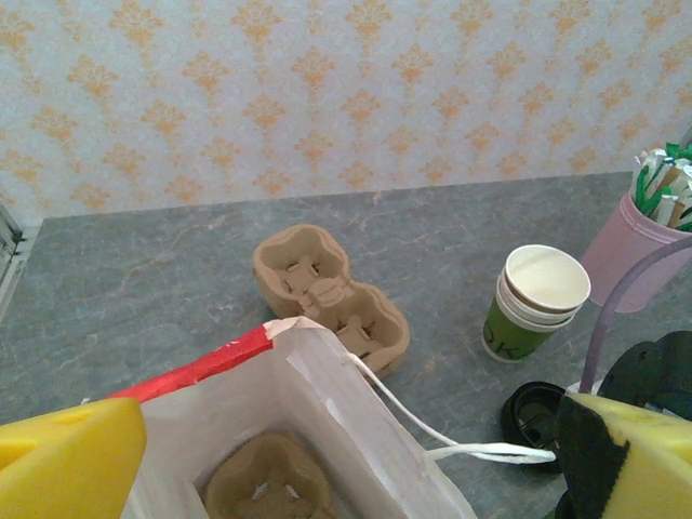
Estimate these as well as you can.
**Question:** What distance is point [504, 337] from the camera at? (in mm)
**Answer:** 501 mm

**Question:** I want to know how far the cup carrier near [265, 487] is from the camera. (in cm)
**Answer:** 43.1 cm

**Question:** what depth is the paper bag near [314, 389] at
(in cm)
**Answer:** 28.9 cm

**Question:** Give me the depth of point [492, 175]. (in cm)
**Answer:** 78.0 cm

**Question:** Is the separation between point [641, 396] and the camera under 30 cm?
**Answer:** yes

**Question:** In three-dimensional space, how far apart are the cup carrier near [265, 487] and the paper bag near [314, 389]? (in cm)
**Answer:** 21.0 cm

